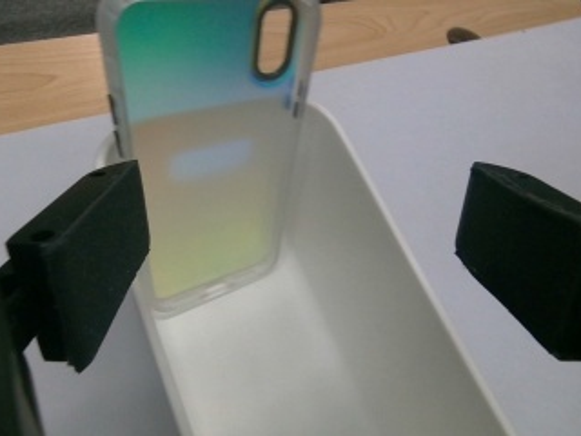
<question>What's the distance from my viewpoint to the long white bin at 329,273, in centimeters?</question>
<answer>approx. 20.5 cm</answer>
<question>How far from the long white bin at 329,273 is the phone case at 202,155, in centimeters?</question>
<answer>approx. 8.9 cm</answer>
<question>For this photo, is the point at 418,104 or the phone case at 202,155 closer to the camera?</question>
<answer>the phone case at 202,155</answer>
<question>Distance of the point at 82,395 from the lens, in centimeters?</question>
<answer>approx. 18.0 cm</answer>
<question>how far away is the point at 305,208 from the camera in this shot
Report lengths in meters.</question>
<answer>approx. 0.207 m</answer>
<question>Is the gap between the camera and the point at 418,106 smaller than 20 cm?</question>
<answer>no</answer>
